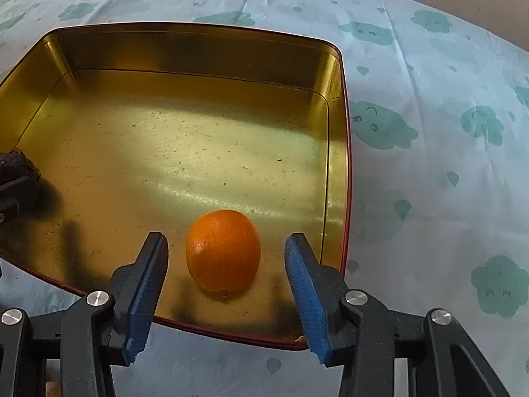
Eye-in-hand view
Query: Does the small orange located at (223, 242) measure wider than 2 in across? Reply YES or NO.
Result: NO
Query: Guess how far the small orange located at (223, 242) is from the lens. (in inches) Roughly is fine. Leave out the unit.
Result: 5
